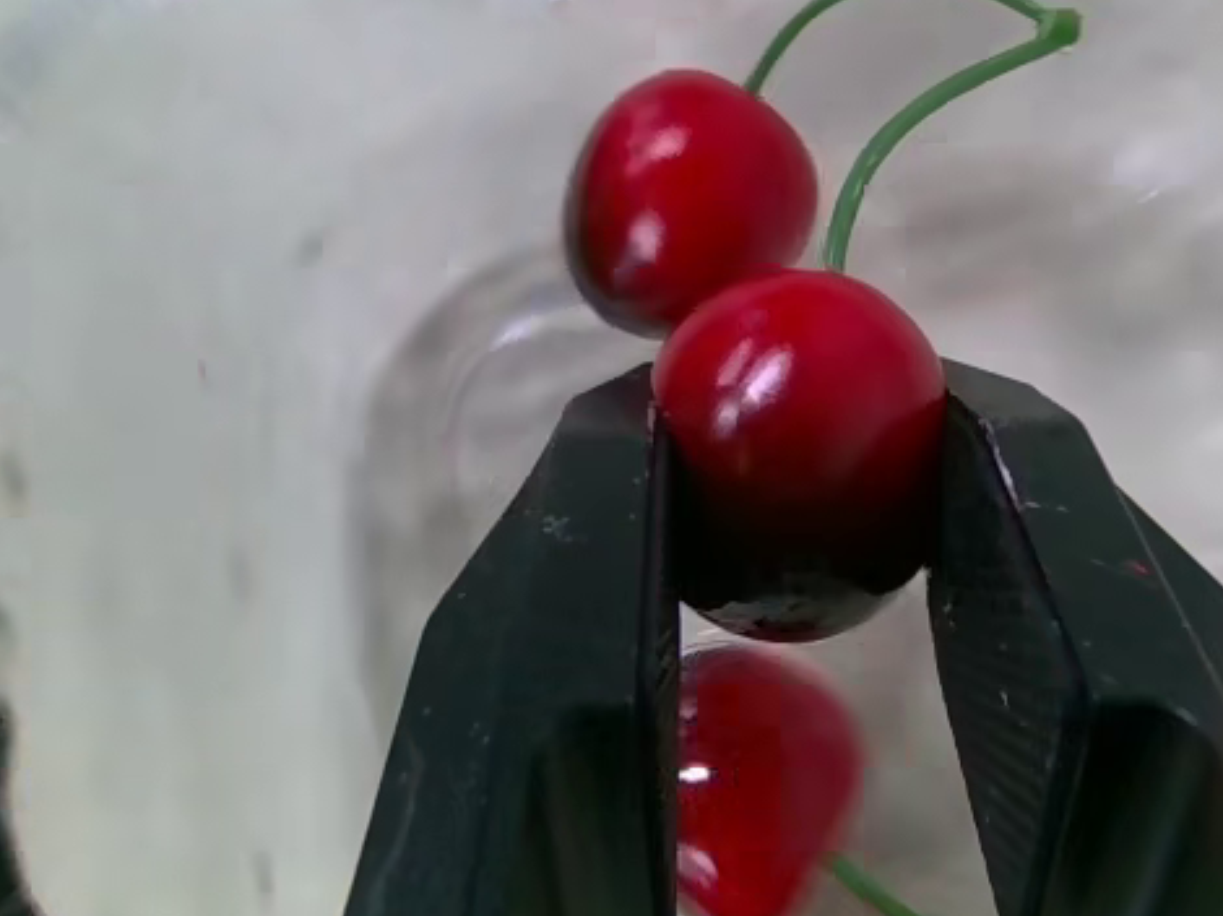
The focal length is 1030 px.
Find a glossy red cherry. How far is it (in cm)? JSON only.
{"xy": [693, 180], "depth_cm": 10.6}
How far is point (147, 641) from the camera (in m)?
0.155
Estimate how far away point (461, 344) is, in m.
0.157
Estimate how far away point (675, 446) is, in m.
0.081
